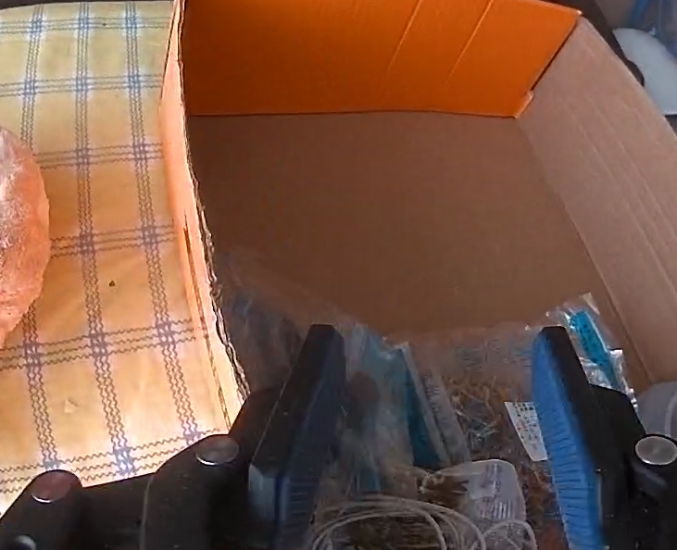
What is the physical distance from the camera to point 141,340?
0.229 m

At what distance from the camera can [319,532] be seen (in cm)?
20.1

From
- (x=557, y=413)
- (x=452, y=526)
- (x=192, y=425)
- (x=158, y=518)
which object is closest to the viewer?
(x=158, y=518)

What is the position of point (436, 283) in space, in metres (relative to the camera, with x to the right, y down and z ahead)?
(0.049, 0.005, 0.285)

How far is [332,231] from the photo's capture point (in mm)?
280

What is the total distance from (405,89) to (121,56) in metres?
0.166

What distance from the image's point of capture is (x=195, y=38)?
23.9 cm

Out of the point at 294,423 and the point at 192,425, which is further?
the point at 192,425

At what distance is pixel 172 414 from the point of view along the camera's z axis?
219 millimetres

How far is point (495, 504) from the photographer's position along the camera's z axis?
0.658ft

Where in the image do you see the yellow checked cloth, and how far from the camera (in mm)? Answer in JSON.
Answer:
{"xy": [101, 120], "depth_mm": 268}

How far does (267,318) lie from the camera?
247 millimetres

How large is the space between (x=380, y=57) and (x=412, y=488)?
0.214 meters

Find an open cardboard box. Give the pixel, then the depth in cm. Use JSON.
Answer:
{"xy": [369, 37], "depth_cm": 27.4}

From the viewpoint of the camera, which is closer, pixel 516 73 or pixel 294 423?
pixel 294 423

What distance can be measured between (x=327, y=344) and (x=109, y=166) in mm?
196

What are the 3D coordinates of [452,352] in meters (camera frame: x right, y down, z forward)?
(0.050, 0.035, 0.251)

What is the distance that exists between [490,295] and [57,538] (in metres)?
0.256

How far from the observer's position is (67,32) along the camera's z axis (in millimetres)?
281
